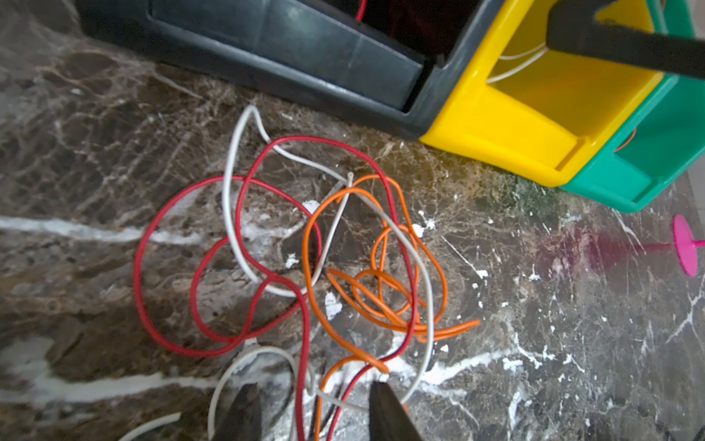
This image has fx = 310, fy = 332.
From the camera, how far is the marble table located at (14,187) (cm)? Round it.
=> about 8 centimetres
Next, the distance between pixel (584,403) and the marble table located at (14,187). Report lengths in cm. Round it.
=> about 33 centimetres
Which is closest to the camera between pixel (533,187) and pixel (196,430)?
=> pixel (196,430)
What distance separates pixel (246,251) from the camera (cm)? Round it.
=> about 11 centimetres
I want to know how far pixel (389,257) is from the camera. Report lengths in cm. Round it.
=> about 16 centimetres
Is pixel (179,297) in front of pixel (584,403), as seen from the camera? (Y/N)
=> Y
Work out how far pixel (136,71) is from the camera's viewpoint. Report lengths in cm. Round it.
=> about 10 centimetres
